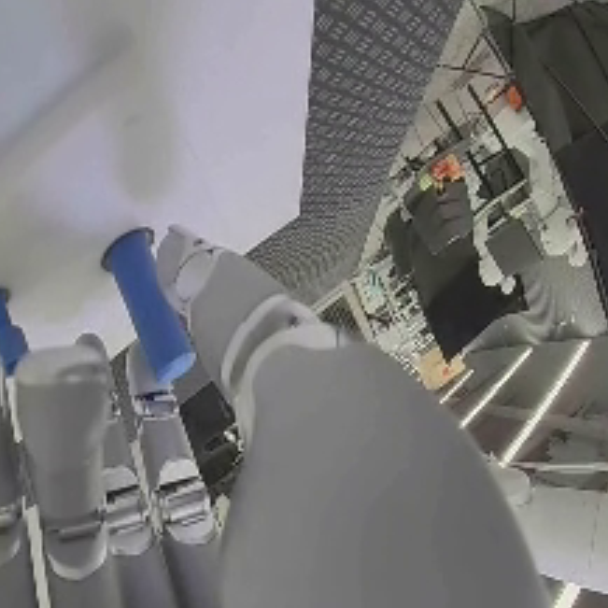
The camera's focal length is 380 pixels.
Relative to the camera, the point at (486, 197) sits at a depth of 2.09m.
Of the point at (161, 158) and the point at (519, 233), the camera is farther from the point at (519, 233).
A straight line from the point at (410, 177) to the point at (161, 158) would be 2.05m long.
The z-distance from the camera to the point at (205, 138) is 0.11m.
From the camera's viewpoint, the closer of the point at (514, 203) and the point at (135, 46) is the point at (135, 46).
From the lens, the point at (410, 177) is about 1.99m away.
